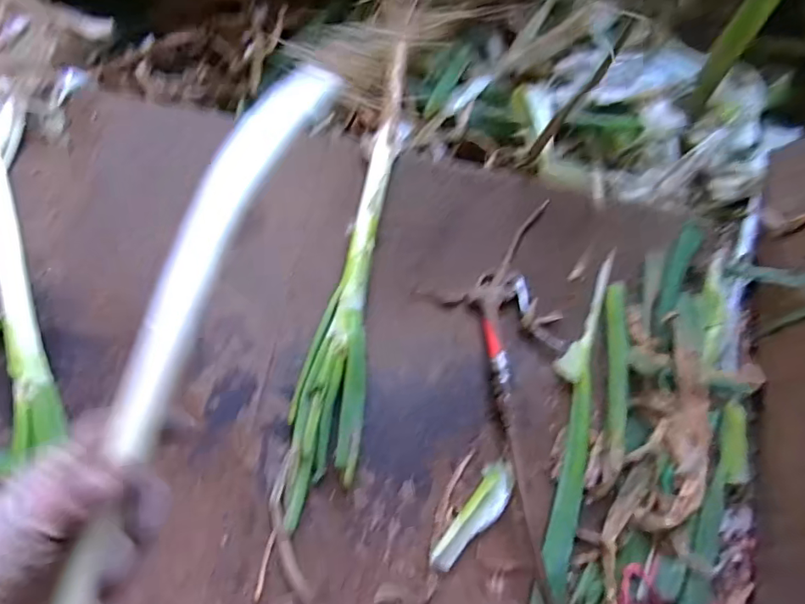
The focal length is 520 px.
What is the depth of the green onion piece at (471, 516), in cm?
53.3
